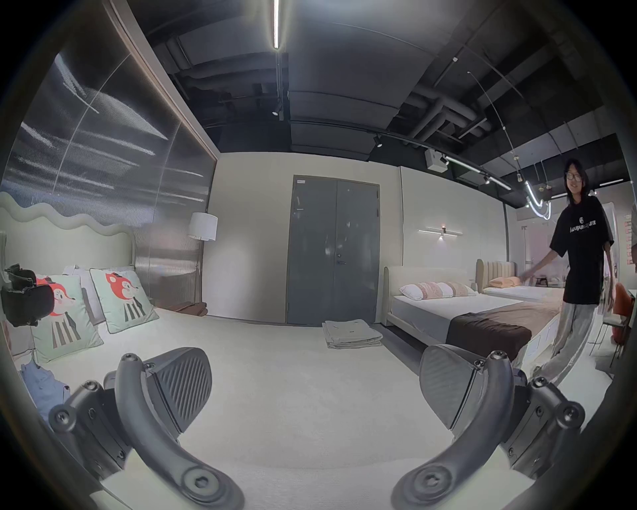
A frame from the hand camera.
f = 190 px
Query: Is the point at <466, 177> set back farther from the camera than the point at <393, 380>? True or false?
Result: true
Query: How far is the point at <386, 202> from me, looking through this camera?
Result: about 2.99 m
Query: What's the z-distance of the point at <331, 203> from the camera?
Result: about 2.89 m
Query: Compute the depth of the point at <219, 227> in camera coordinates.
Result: about 2.67 m
